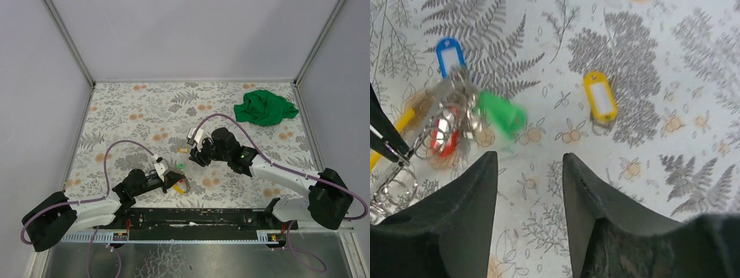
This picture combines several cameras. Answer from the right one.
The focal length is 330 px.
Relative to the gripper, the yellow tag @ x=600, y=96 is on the right.
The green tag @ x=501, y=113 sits 0.137m from the gripper's fingertips.
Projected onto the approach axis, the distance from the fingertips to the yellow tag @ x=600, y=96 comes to 0.126m.
